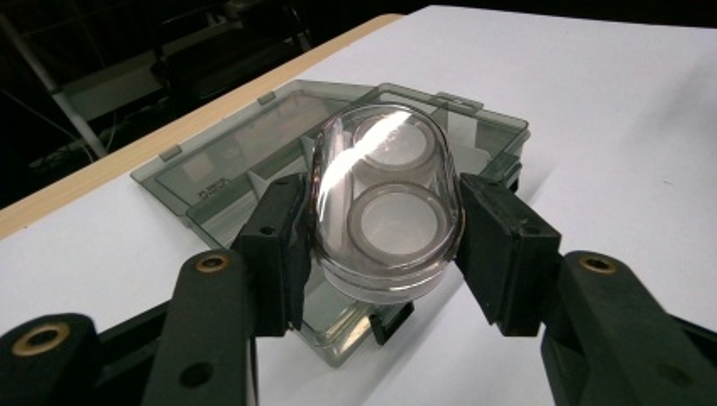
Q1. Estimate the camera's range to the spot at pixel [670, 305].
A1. Around 18.5 cm.

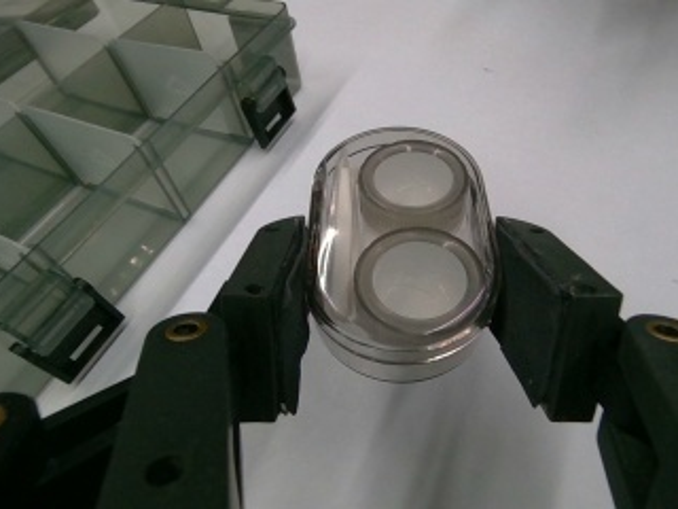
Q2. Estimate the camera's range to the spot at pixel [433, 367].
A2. Around 8.1 cm.

